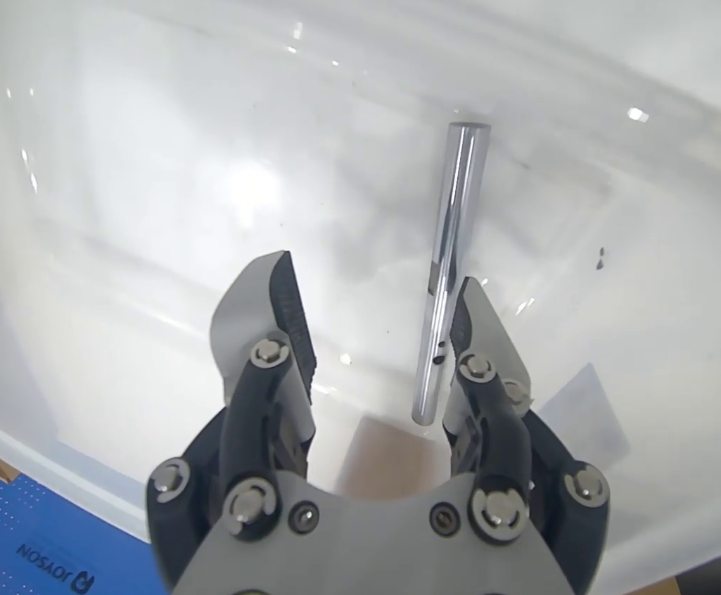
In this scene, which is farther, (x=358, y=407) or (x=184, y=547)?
(x=358, y=407)

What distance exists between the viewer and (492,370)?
9.1 centimetres

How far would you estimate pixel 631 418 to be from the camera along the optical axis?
0.18 m

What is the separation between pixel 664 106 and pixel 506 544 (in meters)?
0.13

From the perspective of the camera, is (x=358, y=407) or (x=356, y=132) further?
(x=358, y=407)

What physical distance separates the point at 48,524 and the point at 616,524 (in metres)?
1.83

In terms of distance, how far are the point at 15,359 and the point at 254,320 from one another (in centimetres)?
33.8

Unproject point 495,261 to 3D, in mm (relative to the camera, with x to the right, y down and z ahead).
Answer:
(56, -15, 140)

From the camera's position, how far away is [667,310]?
14.0 centimetres

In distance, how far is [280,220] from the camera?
147 mm

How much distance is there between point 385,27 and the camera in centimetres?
10.0

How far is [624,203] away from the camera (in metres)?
0.12

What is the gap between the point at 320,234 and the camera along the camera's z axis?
147mm

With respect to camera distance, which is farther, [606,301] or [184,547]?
[606,301]

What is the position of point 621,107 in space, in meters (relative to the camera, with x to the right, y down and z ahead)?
(0.082, -0.059, 0.101)

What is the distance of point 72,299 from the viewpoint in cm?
21.2

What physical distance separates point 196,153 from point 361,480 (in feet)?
0.60
